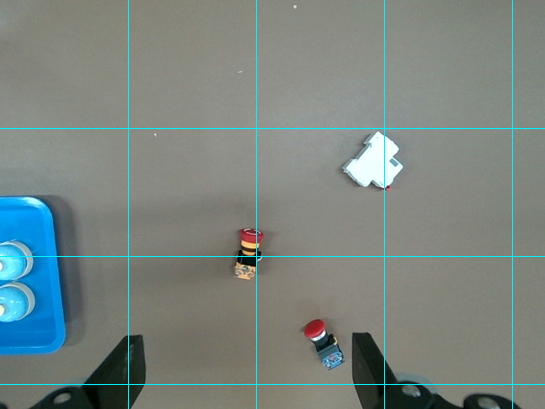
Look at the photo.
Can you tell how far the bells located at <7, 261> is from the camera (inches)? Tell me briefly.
The bells located at <7, 261> sit 21.6 inches from the camera.

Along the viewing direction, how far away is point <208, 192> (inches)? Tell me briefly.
Looking through the camera, point <208, 192> is about 22.6 inches away.

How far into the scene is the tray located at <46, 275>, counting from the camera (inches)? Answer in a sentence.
The image puts the tray located at <46, 275> at a depth of 23.2 inches.

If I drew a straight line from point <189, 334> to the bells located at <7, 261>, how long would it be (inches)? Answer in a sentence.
The straight-line distance between point <189, 334> and the bells located at <7, 261> is 12.2 inches.

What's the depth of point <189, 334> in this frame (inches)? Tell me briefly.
The z-distance from the camera to point <189, 334> is 23.8 inches.

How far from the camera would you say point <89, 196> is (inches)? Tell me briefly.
The z-distance from the camera to point <89, 196> is 22.7 inches.

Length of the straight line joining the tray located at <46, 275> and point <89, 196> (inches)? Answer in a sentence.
The estimated distance from point <89, 196> to the tray located at <46, 275> is 6.2 inches.

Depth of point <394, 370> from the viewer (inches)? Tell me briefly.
The camera sees point <394, 370> at a depth of 24.0 inches.

